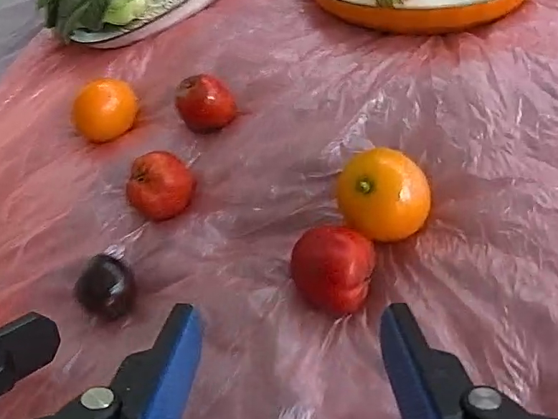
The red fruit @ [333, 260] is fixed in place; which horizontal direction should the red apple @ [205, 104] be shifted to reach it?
right
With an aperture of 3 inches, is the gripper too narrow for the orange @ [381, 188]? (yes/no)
no
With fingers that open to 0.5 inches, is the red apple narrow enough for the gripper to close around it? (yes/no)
no
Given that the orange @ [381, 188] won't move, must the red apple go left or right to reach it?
right
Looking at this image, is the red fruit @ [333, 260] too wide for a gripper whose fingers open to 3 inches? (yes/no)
no
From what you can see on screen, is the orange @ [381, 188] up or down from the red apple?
down
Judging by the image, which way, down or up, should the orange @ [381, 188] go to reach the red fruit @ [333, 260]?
down
